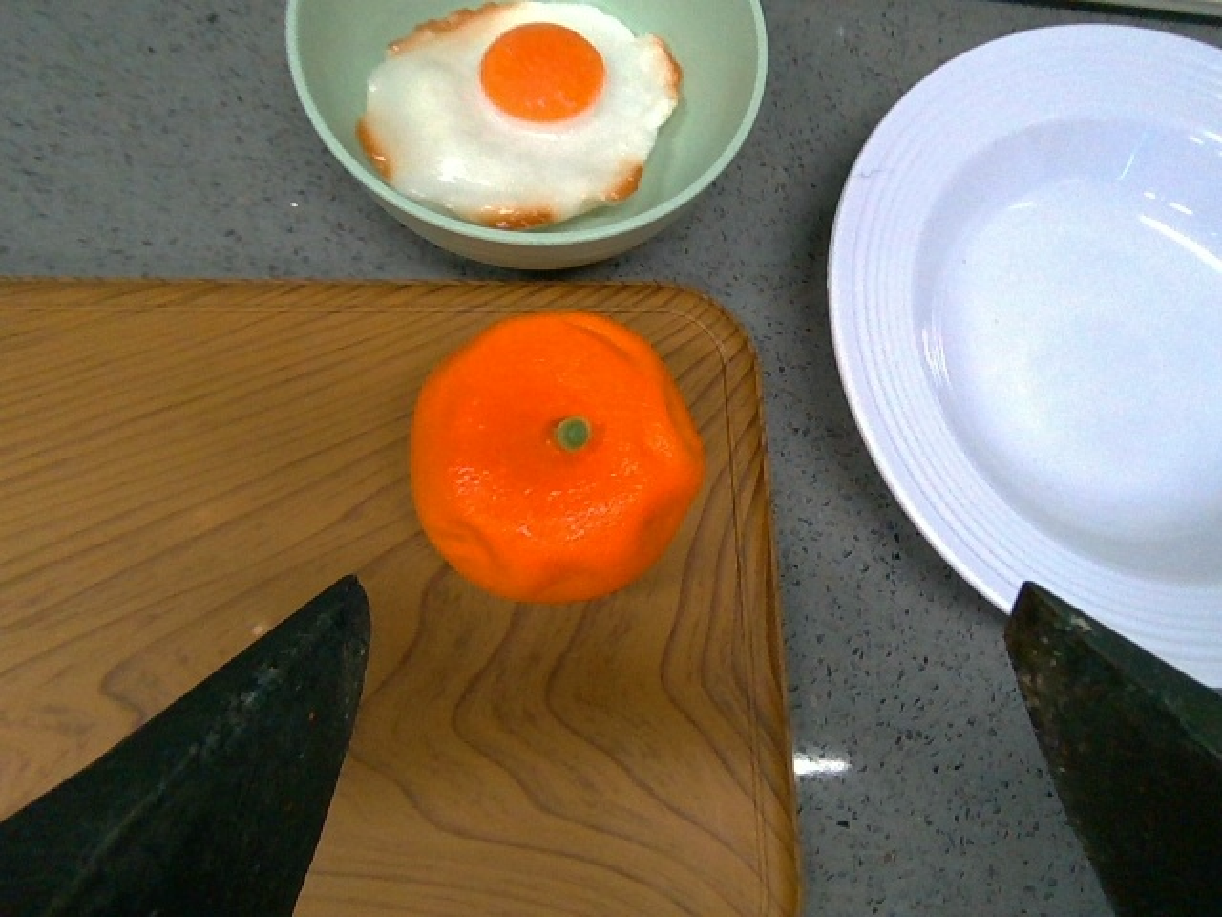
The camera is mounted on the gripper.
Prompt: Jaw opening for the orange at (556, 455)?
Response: 69 mm

